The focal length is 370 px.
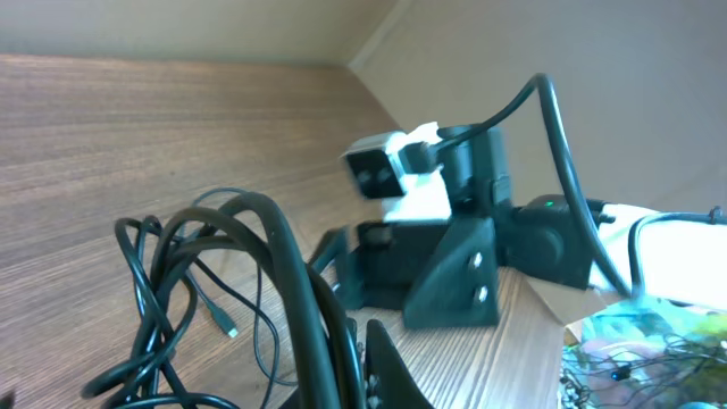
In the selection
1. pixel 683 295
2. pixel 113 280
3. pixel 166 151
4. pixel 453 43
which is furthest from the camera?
pixel 453 43

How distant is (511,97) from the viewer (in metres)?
0.743

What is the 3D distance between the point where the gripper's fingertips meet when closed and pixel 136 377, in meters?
0.084

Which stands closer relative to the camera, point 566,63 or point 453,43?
point 566,63

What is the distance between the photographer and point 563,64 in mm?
682

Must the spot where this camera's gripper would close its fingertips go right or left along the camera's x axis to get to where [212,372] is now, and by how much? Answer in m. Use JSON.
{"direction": "left", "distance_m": 0.133}

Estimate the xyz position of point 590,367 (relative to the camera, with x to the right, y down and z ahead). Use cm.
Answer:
(139.0, 99.8, 224.4)

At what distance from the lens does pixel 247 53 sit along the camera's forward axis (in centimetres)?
62.6

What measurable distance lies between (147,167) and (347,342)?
0.402 metres

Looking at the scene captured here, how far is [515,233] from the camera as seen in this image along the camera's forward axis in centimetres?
26.5

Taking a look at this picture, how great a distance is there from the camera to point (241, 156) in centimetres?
49.7

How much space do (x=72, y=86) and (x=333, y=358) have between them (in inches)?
18.82

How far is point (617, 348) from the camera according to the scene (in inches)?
84.32

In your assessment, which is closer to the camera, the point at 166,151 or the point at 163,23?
the point at 166,151

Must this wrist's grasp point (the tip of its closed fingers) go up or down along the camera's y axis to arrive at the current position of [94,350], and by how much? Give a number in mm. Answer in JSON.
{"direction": "down", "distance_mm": 78}

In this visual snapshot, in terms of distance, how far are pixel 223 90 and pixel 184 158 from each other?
0.165 metres

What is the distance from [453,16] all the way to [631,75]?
0.346 metres

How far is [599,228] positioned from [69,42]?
1.848ft

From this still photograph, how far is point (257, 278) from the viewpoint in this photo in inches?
15.92

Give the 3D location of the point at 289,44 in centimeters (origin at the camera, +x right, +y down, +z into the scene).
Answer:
(-14.0, -29.8, 68.1)

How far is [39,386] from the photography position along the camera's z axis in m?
0.250

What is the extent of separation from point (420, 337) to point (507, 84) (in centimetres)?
52.9

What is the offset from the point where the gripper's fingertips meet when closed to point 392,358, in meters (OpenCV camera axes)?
(0.006, -0.004, -0.025)

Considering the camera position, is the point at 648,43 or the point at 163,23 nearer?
the point at 163,23

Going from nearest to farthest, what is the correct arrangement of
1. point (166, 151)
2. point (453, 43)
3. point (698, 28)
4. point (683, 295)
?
point (683, 295), point (166, 151), point (698, 28), point (453, 43)

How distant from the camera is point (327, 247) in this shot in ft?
0.877

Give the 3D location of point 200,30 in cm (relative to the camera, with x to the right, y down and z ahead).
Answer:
(-23.5, -25.1, 52.3)
